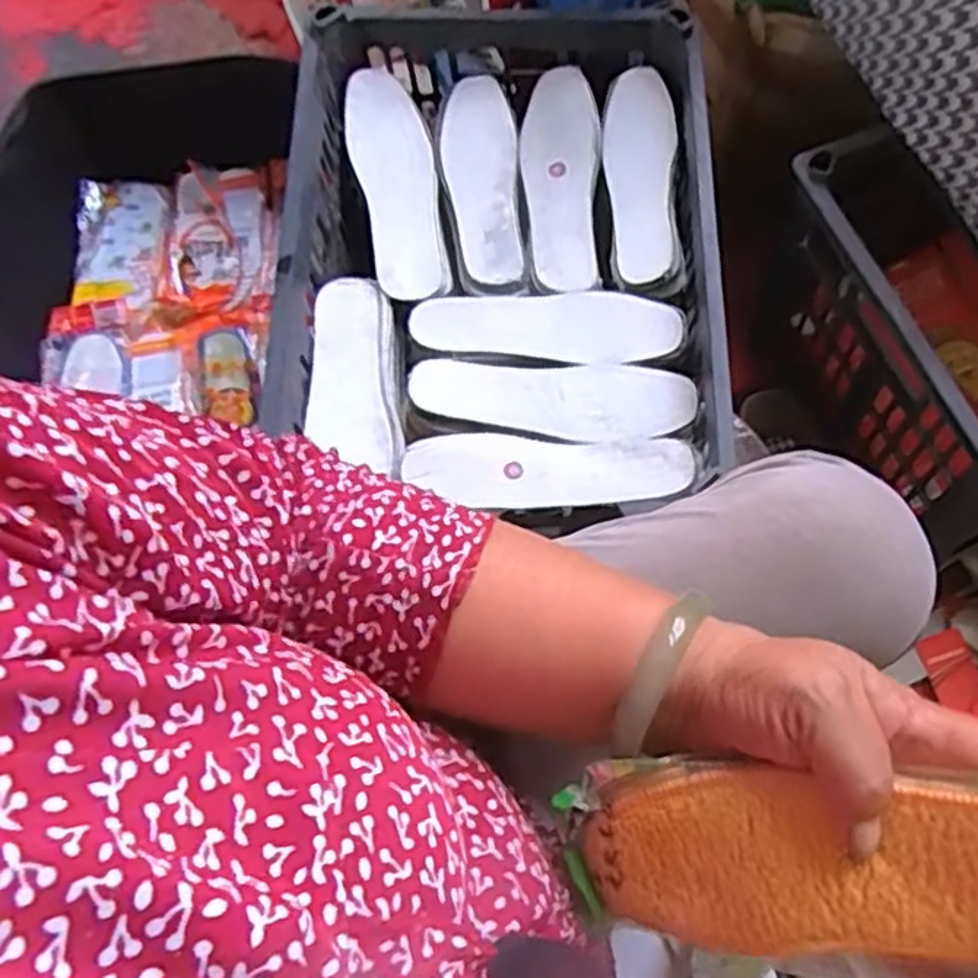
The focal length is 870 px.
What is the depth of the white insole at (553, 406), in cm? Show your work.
Endpoints: (409, 397), (698, 408)
Physical size ≈ 23.2 cm
Size in the image = √((698 - 409)² + (408 - 397)²) = 289 px
Distance from the camera = focal length × physical size / size in the image = 870 × 23.2 / 289 = 69.8 cm
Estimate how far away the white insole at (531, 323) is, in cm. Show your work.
Endpoints: (408, 326), (687, 326)
Physical size ≈ 23.2 cm
Size in the image = 687 - 408 = 279 px
Distance from the camera = focal length × physical size / size in the image = 870 × 23.2 / 279 = 72.3 cm
